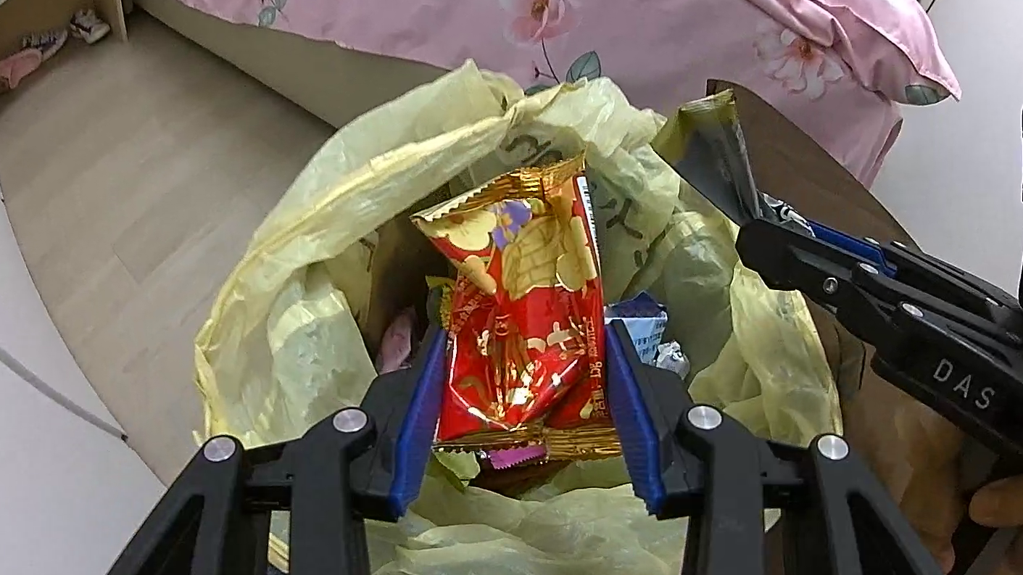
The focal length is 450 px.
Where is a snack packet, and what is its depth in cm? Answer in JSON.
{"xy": [525, 357], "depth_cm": 11.1}
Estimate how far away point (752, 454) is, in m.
0.064
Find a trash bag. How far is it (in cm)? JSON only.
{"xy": [336, 259], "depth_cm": 16.4}
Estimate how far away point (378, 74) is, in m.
0.680
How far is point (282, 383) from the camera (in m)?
0.123
